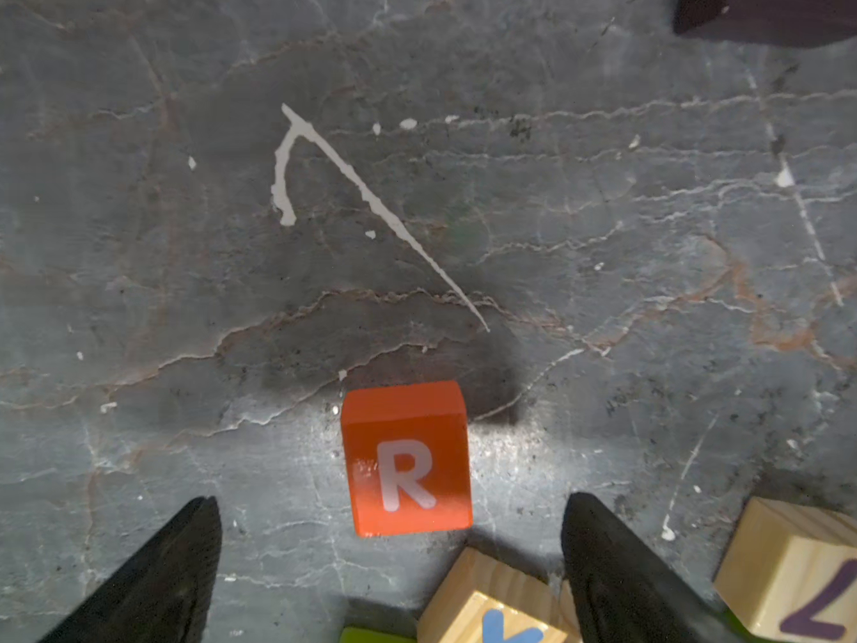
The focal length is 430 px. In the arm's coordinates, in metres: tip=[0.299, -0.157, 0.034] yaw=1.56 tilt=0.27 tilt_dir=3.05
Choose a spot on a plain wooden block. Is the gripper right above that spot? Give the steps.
Plain wooden block: at (489, 622)
Spot straight below the gripper: (391, 502)
Offset right in the picture ≈ 0.025 m
Offset up in the picture ≈ -0.034 m
Picture right, in the arm's axes = (cos(yaw), sin(yaw)) = (cos(1.56), sin(1.56)) = (0.011, 1.000)
Picture up, in the arm's axes = (-sin(yaw), cos(yaw)) = (-1.000, 0.011)
Move = offset right * picture right + offset up * picture up = 0.025 * (0.011, 1.000) + (-0.034) * (-1.000, 0.011) = (0.034, 0.025) m
Target = tip + move = (0.299, -0.157) + (0.034, 0.025) = (0.333, -0.132) m
Length of the move = sqrt(0.034^2 + 0.025^2) = 0.042 m
Lined up (within 0.02 m)? 0.042 >= 0.02, so no
